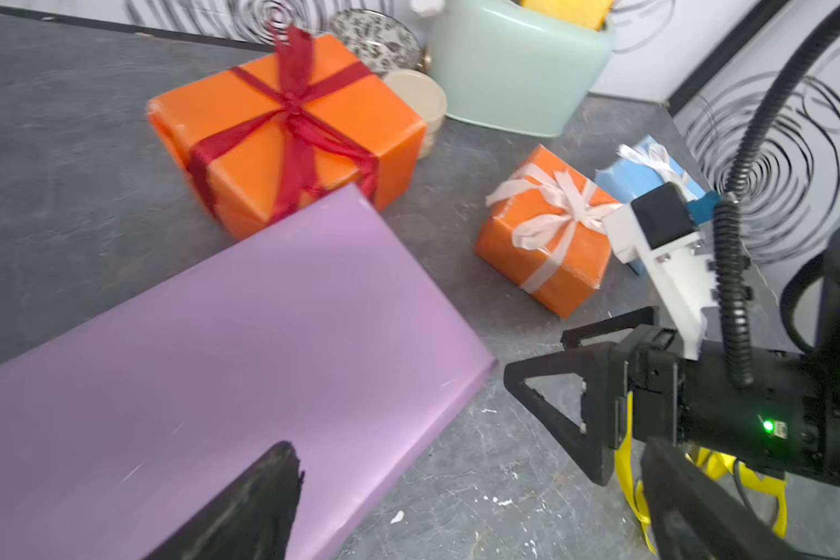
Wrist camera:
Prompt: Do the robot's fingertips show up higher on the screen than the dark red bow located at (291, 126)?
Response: no

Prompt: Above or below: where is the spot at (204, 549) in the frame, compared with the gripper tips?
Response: below

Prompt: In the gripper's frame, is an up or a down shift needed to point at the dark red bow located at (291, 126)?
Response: up

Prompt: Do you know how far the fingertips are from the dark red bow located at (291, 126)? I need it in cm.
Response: 29.5 centimeters

